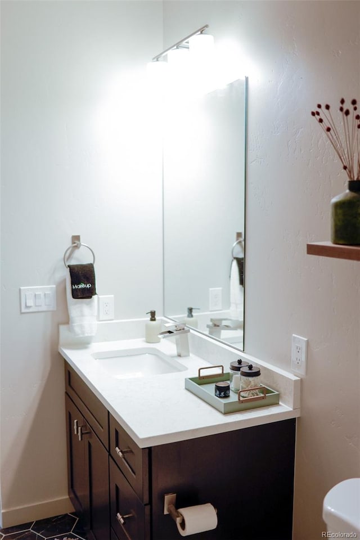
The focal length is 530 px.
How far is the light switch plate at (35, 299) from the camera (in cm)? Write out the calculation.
Opposite edges: (20, 299), (56, 299)
Physical size ≈ 17.0 cm
Apparent size = 56 - 20 = 36 px
Distance from the camera = focal length * physical size / apparent size = 530 * 17.0 / 36 = 250.3 cm
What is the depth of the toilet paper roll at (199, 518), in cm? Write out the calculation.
Opposite edges: (176, 523), (217, 515)
Physical size ≈ 12.3 cm
Apparent size = sqrt((217 - 176)^2 + (523 - 515)^2) = 42 px
Distance from the camera = focal length * physical size / apparent size = 530 * 12.3 / 42 = 155.2 cm
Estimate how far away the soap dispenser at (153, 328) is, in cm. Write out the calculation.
Opposite edges: (153, 309), (153, 343)
Physical size ≈ 16.7 cm
Apparent size = 343 - 309 = 34 px
Distance from the camera = focal length * physical size / apparent size = 530 * 16.7 / 34 = 260.3 cm
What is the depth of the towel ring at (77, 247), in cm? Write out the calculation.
Opposite edges: (63, 257), (95, 257)
Physical size ≈ 15.6 cm
Apparent size = 95 - 63 = 32 px
Distance from the camera = focal length * physical size / apparent size = 530 * 15.6 / 32 = 258.4 cm
